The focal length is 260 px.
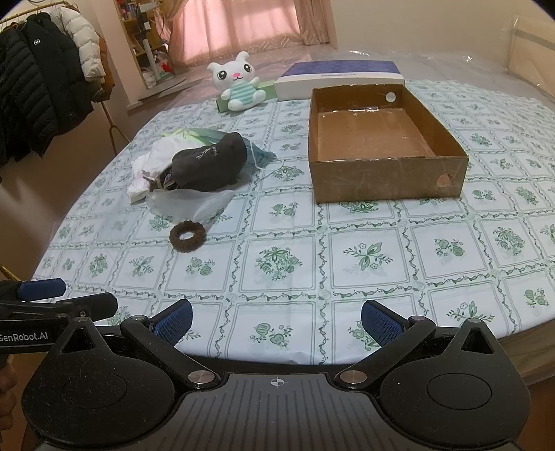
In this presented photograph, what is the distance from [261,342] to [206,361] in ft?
0.191

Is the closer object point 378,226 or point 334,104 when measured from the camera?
point 378,226

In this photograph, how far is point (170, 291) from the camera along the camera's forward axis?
0.298 m

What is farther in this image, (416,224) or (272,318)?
(416,224)

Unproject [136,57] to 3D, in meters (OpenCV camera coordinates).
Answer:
(-1.090, -1.417, 1.414)

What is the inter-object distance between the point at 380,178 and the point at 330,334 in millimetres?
196

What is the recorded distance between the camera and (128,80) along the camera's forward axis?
1406 mm

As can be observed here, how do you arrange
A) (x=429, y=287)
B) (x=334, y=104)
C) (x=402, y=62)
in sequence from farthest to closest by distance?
(x=402, y=62), (x=334, y=104), (x=429, y=287)

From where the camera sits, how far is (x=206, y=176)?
0.373 m

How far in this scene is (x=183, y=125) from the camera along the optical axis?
0.699m

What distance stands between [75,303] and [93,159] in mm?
1658

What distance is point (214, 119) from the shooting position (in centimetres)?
66.4

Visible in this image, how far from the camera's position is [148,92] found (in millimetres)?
1509

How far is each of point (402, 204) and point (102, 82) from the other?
1.388 m

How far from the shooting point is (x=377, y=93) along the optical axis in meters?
0.496

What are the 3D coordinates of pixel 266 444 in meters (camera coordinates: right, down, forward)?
(-0.002, 0.037, 0.037)

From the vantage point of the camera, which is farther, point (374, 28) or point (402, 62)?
point (374, 28)

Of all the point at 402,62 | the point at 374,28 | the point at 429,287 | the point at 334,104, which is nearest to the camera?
the point at 429,287

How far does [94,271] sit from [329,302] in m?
0.365

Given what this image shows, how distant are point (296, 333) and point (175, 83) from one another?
1.848 metres

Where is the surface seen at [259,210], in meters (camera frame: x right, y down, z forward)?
(-0.024, -0.041, 0.360)

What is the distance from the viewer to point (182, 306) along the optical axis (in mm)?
121

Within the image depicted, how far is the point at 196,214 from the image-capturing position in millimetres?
341
